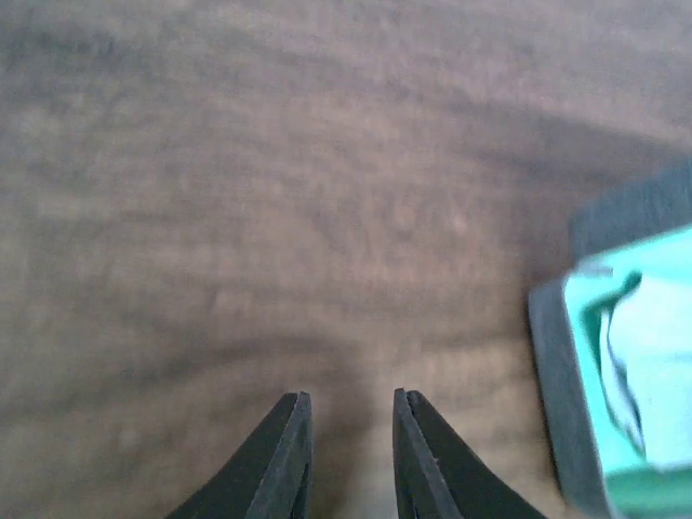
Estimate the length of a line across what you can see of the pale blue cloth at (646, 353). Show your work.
Physical size ≈ 5.3 cm
Opposite edges: (646, 276), (646, 457)
Size in the image = 457 − 276 = 181 px
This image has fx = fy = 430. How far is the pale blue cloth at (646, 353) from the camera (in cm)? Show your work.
Depth = focal length × physical size / size in the image = 430 × 5.3 / 181 = 12.6 cm
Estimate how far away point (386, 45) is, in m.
0.16
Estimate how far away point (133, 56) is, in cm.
11.9
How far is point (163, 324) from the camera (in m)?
0.10
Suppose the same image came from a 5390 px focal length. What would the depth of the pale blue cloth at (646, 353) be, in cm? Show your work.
Depth = focal length × physical size / size in the image = 5390 × 5.3 / 181 = 157.8 cm
